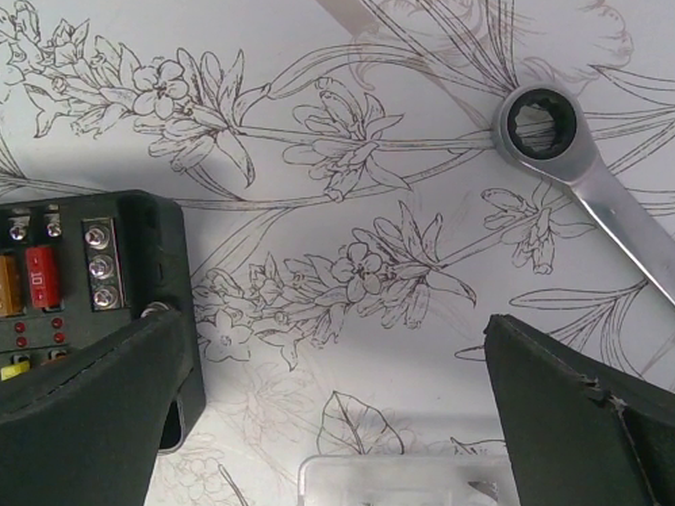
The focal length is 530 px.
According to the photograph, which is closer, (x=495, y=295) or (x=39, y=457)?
(x=39, y=457)

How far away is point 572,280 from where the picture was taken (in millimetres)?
206

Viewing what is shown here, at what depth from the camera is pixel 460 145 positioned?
8.02 inches

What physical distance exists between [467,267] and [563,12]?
10.5cm

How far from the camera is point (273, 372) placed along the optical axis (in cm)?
20.3

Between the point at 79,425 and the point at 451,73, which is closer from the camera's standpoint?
the point at 79,425

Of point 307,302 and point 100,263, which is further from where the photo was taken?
point 307,302

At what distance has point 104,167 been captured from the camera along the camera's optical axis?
0.655ft

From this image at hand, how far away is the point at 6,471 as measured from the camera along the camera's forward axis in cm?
7.2

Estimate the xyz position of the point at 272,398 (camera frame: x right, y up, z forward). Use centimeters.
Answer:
(-2.5, -5.6, 20.3)

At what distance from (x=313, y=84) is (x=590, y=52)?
0.355 feet

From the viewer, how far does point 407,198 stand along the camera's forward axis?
0.204 metres

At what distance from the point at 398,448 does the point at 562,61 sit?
0.163m

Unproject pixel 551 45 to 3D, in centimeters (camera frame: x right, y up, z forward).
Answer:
(8.2, 8.0, 20.4)

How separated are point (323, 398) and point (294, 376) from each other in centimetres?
1.4

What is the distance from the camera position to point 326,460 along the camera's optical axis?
0.668 feet

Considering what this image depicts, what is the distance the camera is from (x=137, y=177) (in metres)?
0.200

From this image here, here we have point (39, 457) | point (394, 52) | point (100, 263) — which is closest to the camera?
point (39, 457)

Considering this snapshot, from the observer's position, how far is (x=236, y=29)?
0.657ft

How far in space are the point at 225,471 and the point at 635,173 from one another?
197 millimetres

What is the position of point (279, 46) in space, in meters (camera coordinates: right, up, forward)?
(-0.022, 0.078, 0.201)

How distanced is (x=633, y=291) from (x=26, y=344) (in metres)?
0.222

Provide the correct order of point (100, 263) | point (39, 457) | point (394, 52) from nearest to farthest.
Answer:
point (39, 457), point (100, 263), point (394, 52)
